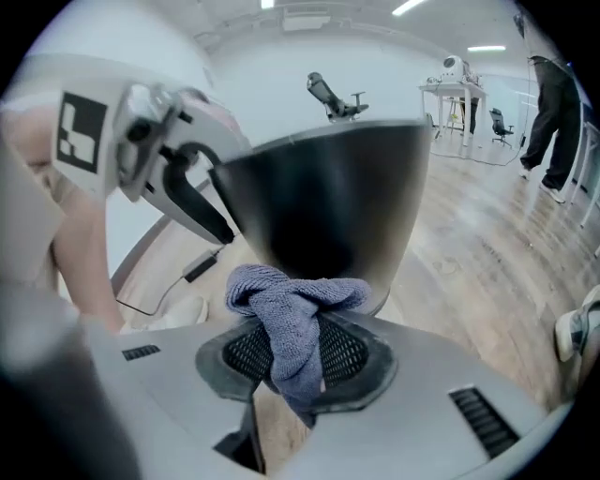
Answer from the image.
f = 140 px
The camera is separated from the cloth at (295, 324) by 73 millimetres.
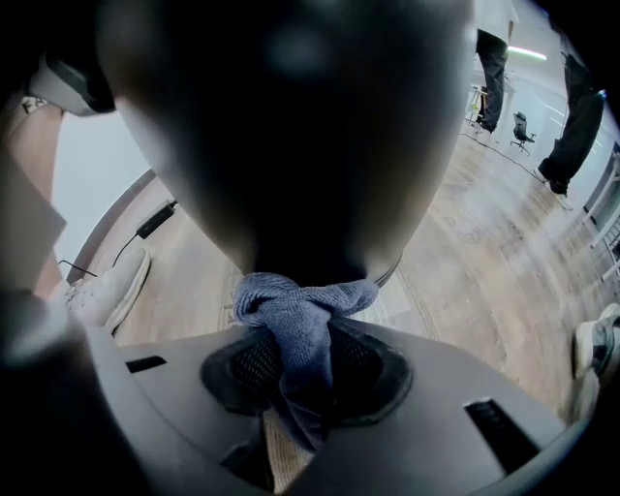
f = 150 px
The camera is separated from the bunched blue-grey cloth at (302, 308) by 76 millimetres.
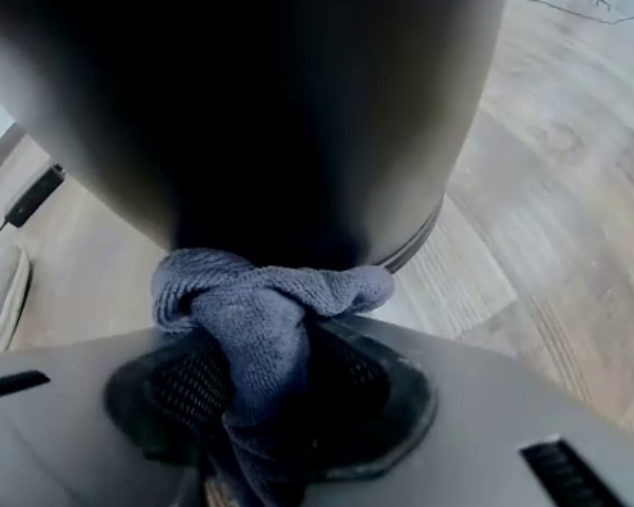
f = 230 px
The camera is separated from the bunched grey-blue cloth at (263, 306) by 81 millimetres.
